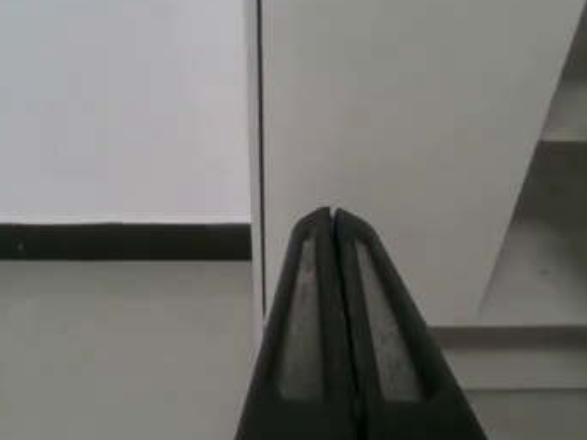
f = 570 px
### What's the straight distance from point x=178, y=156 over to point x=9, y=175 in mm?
223

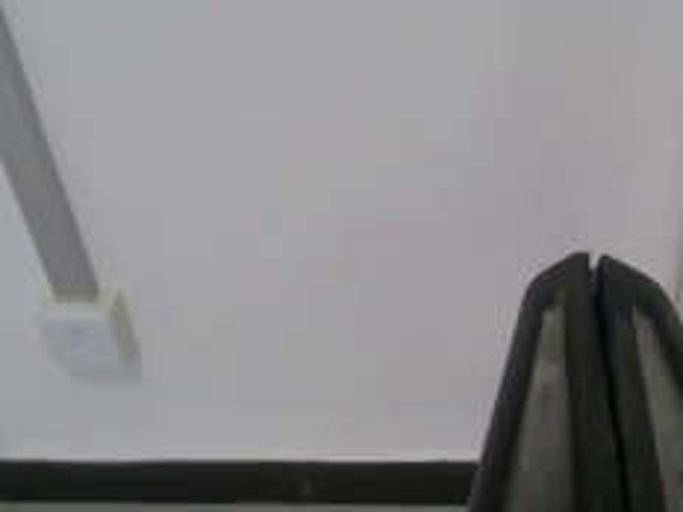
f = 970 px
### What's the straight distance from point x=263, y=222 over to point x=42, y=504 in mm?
431

